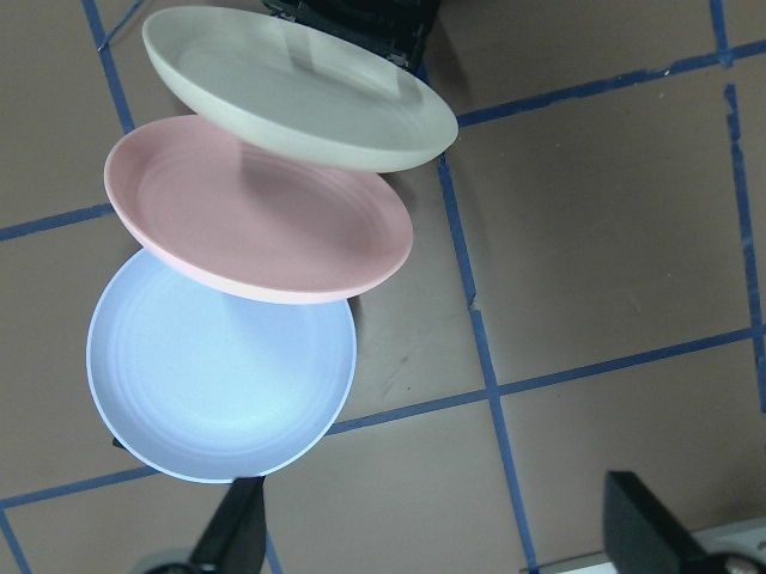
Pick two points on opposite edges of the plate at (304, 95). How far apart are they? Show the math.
True size ~ 16.6 cm
Opposite edges: (143, 36), (448, 145)
Size in the image = sqrt((448 - 143)**2 + (145 - 36)**2) = 324 px
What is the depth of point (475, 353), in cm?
49.1
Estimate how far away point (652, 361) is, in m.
0.498
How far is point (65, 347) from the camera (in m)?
0.475
